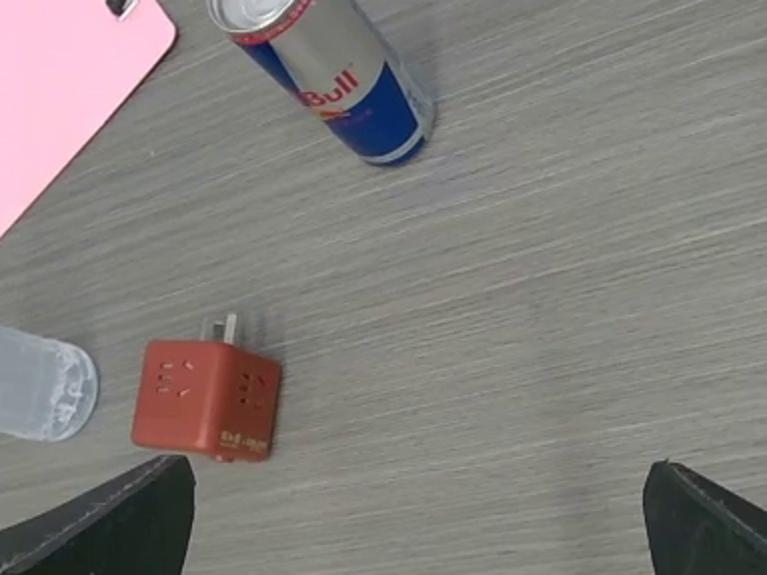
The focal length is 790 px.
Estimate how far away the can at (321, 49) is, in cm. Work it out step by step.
Physical size ≈ 4.8 cm
Endpoints: (285, 87), (361, 10)
Size in pixels = √((361 - 285)² + (87 - 10)²) = 108 px
Depth = focal length × physical size / size in pixels = 790 × 4.8 / 108 = 35.1 cm
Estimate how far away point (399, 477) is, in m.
0.41
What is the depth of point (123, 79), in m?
0.54
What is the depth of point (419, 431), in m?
0.41
